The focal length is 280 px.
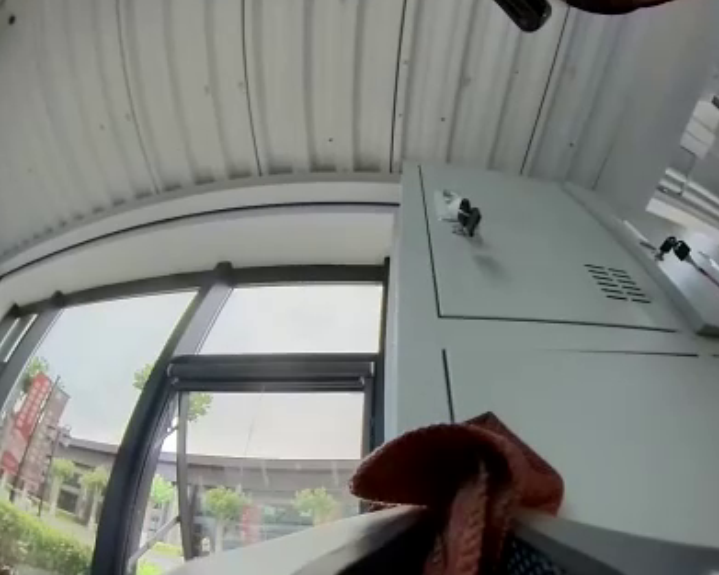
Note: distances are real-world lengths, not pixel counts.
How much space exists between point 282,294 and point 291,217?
428 millimetres

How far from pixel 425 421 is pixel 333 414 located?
952 millimetres

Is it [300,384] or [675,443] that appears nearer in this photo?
[675,443]

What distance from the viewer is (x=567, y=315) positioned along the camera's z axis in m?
0.192

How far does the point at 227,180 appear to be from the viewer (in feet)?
5.192

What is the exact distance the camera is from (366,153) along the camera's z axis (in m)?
1.368

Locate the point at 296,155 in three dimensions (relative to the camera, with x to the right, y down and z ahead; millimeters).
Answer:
(-323, -656, 1422)

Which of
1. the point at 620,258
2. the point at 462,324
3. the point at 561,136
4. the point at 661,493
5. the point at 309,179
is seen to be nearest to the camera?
the point at 661,493

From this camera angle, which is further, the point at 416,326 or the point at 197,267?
the point at 197,267

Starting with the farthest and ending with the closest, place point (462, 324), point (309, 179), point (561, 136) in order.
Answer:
point (309, 179) > point (561, 136) > point (462, 324)

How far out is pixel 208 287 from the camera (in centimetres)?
164.5

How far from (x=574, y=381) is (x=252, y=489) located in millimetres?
1069

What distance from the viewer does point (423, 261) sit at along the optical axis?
0.900 ft

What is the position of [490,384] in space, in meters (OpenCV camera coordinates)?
(0.077, 0.057, 0.146)

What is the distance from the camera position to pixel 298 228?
5.106 feet

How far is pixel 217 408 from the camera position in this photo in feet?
3.453

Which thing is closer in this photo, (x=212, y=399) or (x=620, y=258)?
(x=620, y=258)

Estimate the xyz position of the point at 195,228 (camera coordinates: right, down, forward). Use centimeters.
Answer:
(-92.5, -35.7, 159.6)

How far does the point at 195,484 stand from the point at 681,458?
127.0 centimetres

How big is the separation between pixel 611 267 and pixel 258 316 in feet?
5.039

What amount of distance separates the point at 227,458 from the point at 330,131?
1.445 meters

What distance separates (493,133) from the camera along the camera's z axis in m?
1.160

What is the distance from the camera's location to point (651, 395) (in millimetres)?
115
